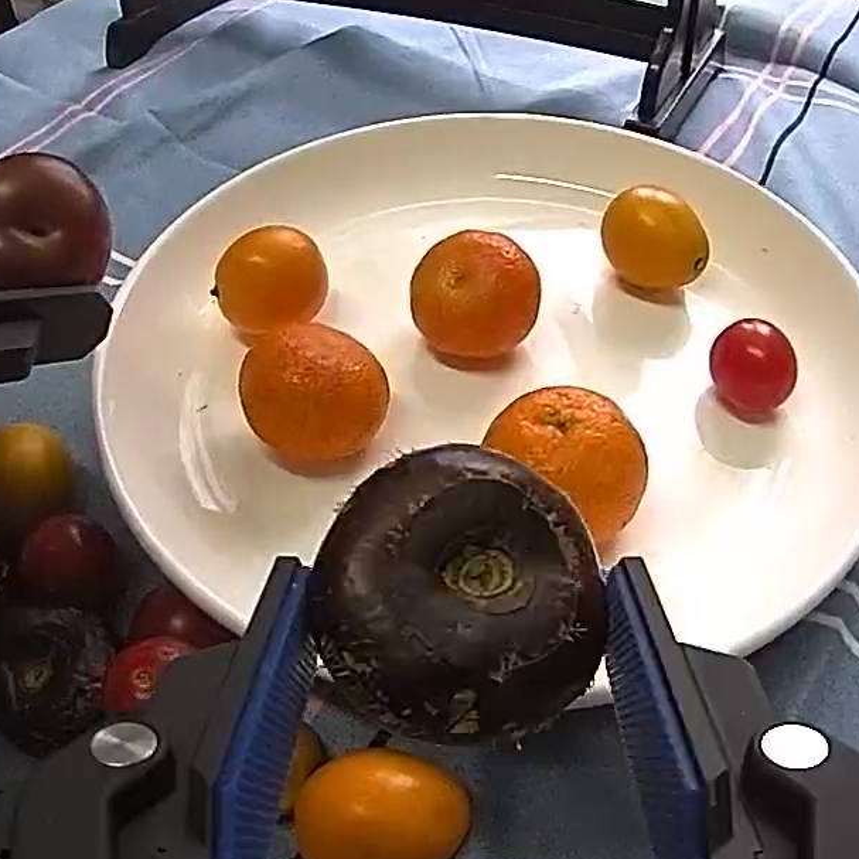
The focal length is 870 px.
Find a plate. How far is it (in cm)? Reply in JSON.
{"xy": [752, 518], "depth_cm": 24.6}
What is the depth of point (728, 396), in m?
0.27
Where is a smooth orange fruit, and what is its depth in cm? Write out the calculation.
Position in the image: (476, 287)
Endpoints: (409, 296), (539, 296)
Apparent span = 539 - 409 = 130 px
Physical span ≈ 4.2 cm
Depth = focal length × physical span / apparent span = 870 × 4.2 / 130 = 28.1 cm
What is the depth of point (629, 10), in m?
0.42
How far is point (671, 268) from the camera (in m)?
0.30
